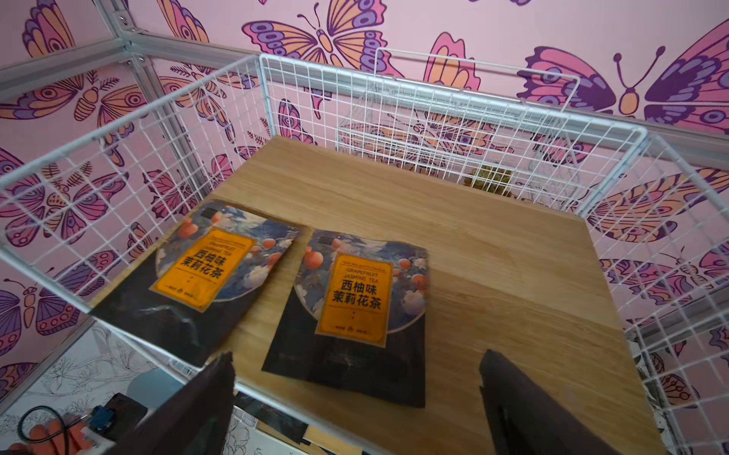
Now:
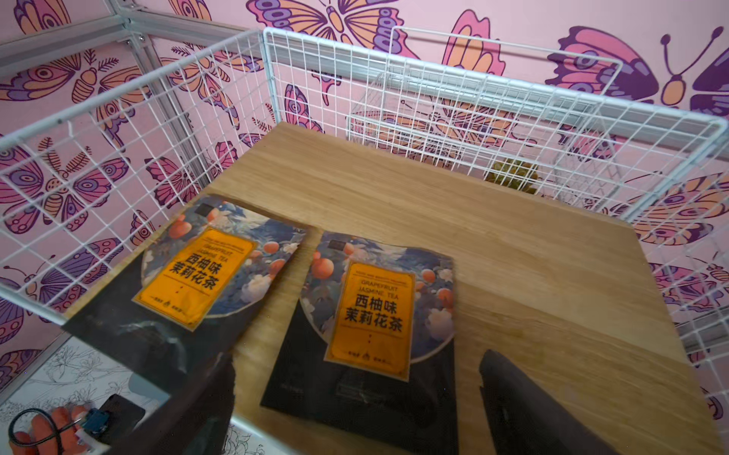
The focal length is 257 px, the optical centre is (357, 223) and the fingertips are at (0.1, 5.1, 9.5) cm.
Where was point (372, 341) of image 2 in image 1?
[355, 317]
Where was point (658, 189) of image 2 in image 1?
[601, 187]
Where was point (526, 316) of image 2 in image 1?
[487, 295]
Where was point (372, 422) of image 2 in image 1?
[354, 379]
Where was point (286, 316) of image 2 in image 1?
[282, 299]
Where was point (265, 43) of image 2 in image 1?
[261, 67]
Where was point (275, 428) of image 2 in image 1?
[273, 387]
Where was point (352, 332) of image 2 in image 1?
[338, 310]
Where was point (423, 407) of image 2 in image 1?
[397, 367]
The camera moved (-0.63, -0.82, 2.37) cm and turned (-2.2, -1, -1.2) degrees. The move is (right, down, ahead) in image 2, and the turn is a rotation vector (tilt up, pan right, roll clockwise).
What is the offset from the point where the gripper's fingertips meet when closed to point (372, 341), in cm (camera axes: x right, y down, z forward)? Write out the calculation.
In image 1: (355, 317)
Lens distortion: small
Corrected for the turn = (355, 317) rotated by (2.2, 1, 1.2) degrees = (358, 306)
Parallax in y = 306 - 341 = -35 px
Pixels from centre = 306 - 223 = 83 px
Depth = (focal length * move down - pixels from centre * move ahead) / parallax = (257 * (-0.82) - 83 * 2.37) / (-35) = (-210.74 - 196.71) / (-35) = -407.45 / (-35) = 11.6 cm
Right of the camera ~ 0.7 cm
Down from the camera ~ 5.0 cm
From the fingertips = (right, down, depth) - fingertips = (0.7, 5.0, 11.6) - (0.1, 5.1, 9.5) = (0.6, -0.1, 2.1) cm
Would closing now pinch that exact spot? no
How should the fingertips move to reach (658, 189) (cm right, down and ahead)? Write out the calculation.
In image 1: (601, 187)
Lens distortion: small
Corrected for the turn = (601, 187) rotated by (2.2, 1, 1.2) degrees = (612, 181)
Parallax in x = 612 - 658 = -46 px
Pixels from centre = 612 - 357 = 255 px
Depth = (focal length * move right - pixels from centre * move ahead) / parallax = (257 * (-0.63) - 255 * 2.37) / (-46) = (-161.91 - 604.35) / (-46) = -766.26 / (-46) = 16.7 cm
Right of the camera ~ 19.6 cm
Down from the camera ~ -2.0 cm
From the fingertips = (right, down, depth) - fingertips = (19.6, -2.0, 16.7) - (0.1, 5.1, 9.5) = (19.5, -7.1, 7.2) cm
Would closing now pinch that exact spot? no
